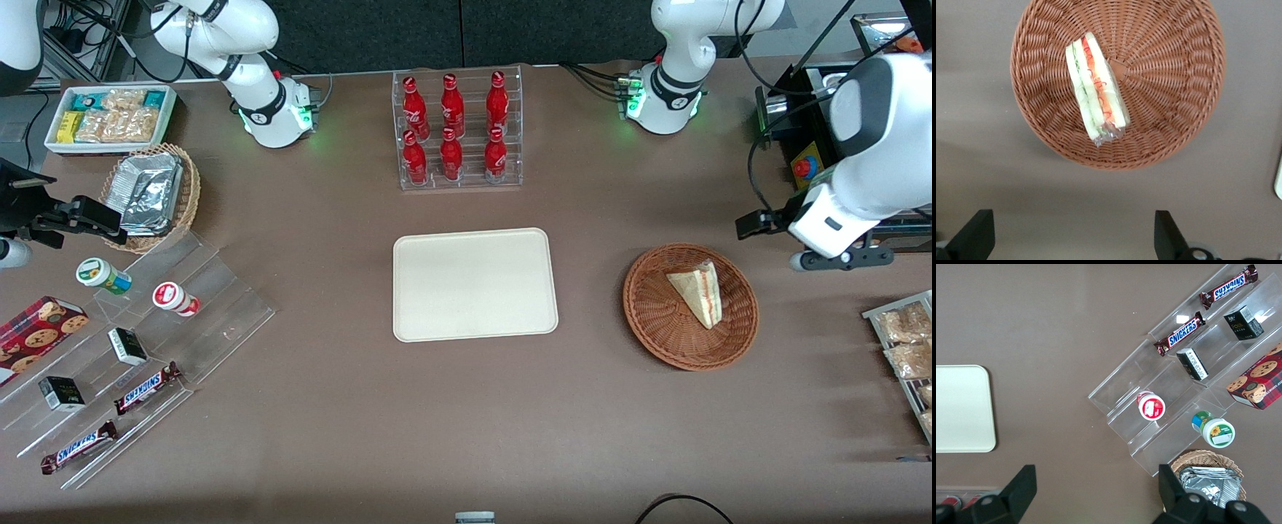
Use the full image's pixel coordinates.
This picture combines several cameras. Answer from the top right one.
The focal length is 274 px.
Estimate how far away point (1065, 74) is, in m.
0.416
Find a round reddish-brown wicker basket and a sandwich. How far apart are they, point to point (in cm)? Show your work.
Round reddish-brown wicker basket: at (1173, 38), depth ≈ 39.4 cm
Sandwich: at (1096, 90), depth ≈ 33.8 cm
Offset in the image plane ≈ 13.8 cm
Depth offset = 39.4 − 33.8 = 5.6 cm
Total distance = √(offset in the image plane² + depth offset²) = √(13.8² + 5.6²) = 14.9 cm
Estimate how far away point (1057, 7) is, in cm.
37.2
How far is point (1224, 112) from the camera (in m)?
0.443
